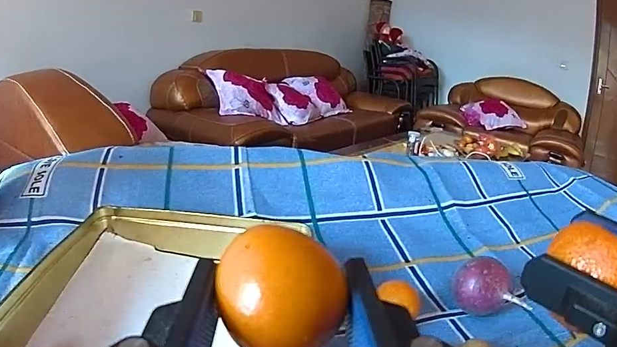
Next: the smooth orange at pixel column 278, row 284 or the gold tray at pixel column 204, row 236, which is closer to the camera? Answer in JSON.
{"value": "smooth orange"}
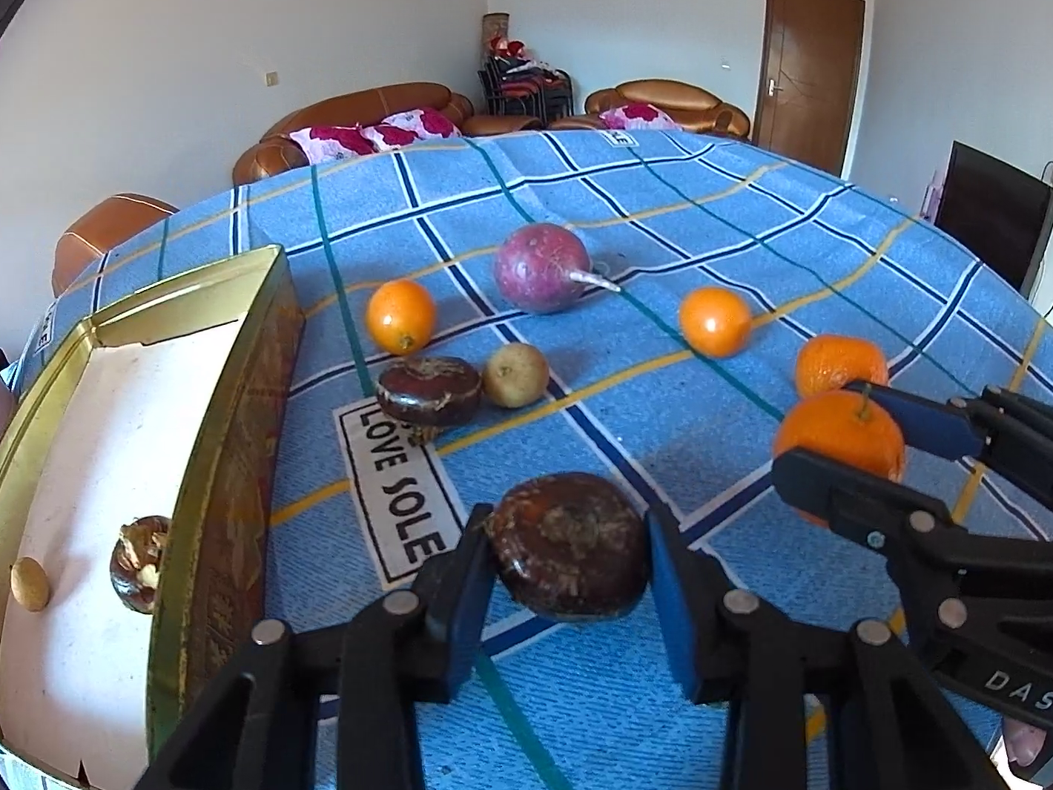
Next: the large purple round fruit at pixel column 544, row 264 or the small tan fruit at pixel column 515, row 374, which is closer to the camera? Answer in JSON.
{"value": "small tan fruit"}
